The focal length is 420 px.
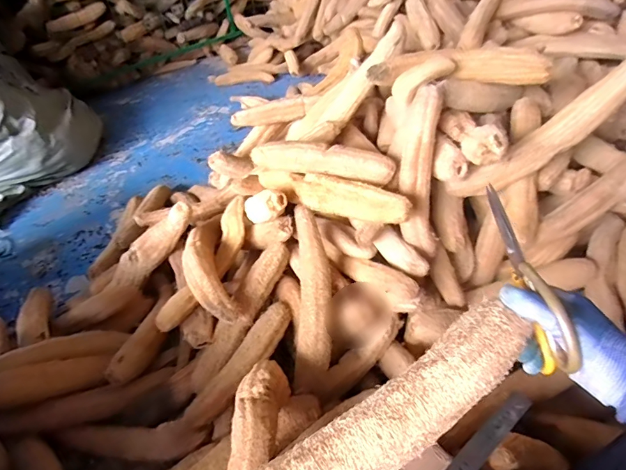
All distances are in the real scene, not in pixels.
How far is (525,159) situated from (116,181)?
1.622 metres

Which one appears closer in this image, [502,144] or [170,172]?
[502,144]

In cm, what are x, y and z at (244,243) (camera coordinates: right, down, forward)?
(-18.4, 2.3, 112.2)

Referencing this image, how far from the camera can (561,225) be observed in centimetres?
88.1

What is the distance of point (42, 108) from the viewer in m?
1.930

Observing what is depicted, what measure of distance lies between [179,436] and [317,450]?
605 millimetres

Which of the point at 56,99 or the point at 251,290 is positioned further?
the point at 56,99

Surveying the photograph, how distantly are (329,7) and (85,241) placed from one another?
1.968m

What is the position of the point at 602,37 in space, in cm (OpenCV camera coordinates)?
(99.2, -67.6, 142.4)

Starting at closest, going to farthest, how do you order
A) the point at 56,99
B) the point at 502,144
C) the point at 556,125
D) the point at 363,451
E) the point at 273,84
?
the point at 363,451
the point at 502,144
the point at 556,125
the point at 56,99
the point at 273,84

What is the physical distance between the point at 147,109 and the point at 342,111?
1.848m

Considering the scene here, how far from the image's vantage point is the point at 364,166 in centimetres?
87.2

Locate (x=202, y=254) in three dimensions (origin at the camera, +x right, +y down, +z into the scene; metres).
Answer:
(-0.261, 0.046, 0.982)

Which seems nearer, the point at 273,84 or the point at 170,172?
the point at 170,172

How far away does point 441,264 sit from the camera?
2.963 ft

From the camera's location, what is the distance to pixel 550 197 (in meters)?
1.062

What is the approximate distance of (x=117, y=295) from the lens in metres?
1.084

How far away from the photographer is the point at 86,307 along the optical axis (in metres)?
1.058

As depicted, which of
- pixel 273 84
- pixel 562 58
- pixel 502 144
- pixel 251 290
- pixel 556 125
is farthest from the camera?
pixel 273 84

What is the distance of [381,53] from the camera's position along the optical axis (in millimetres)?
1071

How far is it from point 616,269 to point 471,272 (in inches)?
12.78

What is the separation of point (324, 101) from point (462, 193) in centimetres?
50.0

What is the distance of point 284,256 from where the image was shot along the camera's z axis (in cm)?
102.8
